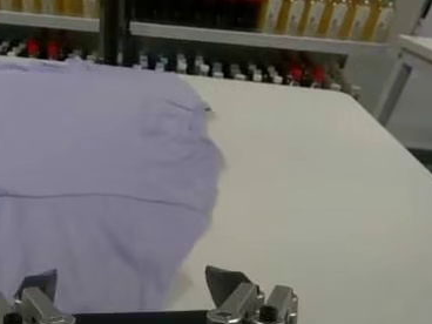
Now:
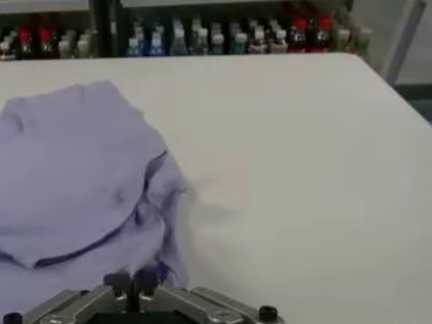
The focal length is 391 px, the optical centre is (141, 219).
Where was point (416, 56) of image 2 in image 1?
[398, 121]
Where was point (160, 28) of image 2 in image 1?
[164, 60]
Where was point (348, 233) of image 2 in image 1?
[338, 242]
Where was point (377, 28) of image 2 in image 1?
[365, 87]
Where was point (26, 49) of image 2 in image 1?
hidden
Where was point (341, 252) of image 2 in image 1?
[331, 258]
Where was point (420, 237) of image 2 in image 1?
[407, 254]
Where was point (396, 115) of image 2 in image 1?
[385, 149]
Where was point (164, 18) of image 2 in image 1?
[169, 52]
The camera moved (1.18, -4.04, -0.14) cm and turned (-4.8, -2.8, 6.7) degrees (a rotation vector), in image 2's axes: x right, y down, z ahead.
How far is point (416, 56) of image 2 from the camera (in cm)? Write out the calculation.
Same point in image 1: (398, 121)
Lens distortion: small
Corrected for the turn = (398, 121) rotated by (4.8, 2.8, -6.7) degrees = (418, 49)
Shift in y = 49 - 56 = -7 px, too small to triangulate
Depth by eye: about 196.8 cm
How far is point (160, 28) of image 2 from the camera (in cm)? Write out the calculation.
Same point in image 1: (164, 60)
Lens distortion: small
Corrected for the turn = (164, 60) rotated by (4.8, 2.8, -6.7) degrees = (163, 17)
Shift in y = 17 - 28 = -11 px
Pixels from centre = 17 - 219 = -202 px
Depth = (focal length * move down - pixels from centre * move ahead) / shift = (391 * (-4.04) - (-202) * (-0.14)) / (-11) = (-1579.64 - 28.28) / (-11) = -1607.92 / (-11) = 146.2 cm
